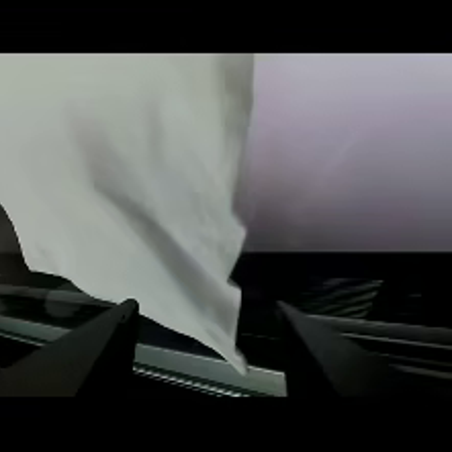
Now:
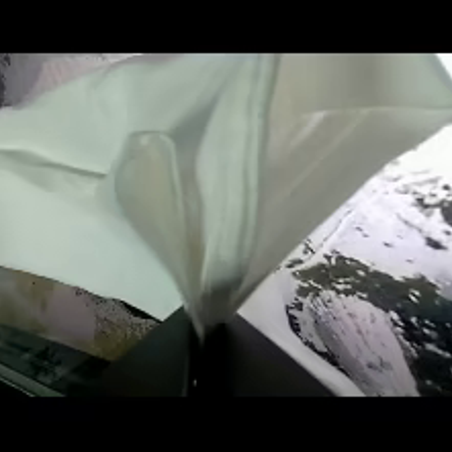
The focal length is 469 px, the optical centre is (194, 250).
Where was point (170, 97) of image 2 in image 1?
out of view
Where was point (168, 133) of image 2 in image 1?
out of view
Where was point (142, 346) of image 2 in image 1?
on the gripper
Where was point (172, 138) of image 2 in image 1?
out of view
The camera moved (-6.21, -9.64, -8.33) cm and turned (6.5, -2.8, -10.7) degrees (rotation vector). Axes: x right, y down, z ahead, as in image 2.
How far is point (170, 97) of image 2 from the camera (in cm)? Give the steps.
Same point in image 1: out of view, so can't triangulate
Estimated depth ≈ 30.1 cm
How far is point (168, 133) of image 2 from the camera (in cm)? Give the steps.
Same point in image 1: out of view, so can't triangulate
Estimated depth ≈ 31.4 cm
